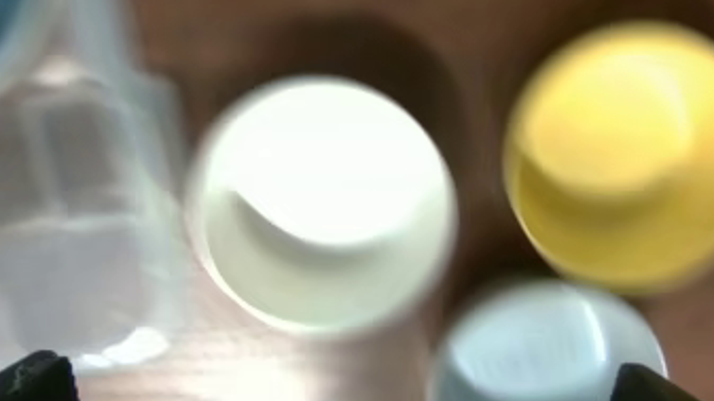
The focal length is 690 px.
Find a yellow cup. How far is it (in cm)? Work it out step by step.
Position in the image: (638, 136)
Edge pixels: (566, 47), (705, 265)
Apparent span = √((705 − 566)² + (265 − 47)²) = 259 px
Actual span ≈ 12.7 cm
Distance = focal length × actual span / apparent span = 690 × 12.7 / 259 = 33.8 cm
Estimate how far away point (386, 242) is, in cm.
36.4
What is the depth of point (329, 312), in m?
0.370
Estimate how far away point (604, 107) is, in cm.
34.7
